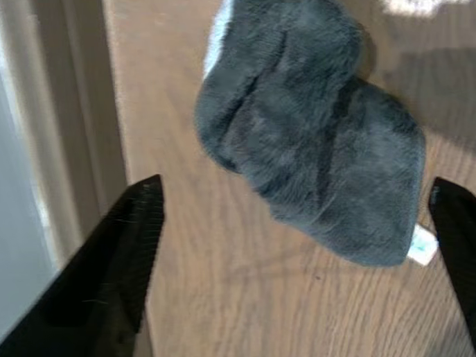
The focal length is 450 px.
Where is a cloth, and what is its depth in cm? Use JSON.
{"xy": [307, 124], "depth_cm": 18.9}
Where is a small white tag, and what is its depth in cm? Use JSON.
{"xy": [422, 245], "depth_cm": 28.2}
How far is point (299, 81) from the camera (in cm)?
18.2
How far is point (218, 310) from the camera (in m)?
0.390
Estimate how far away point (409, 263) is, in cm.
29.5
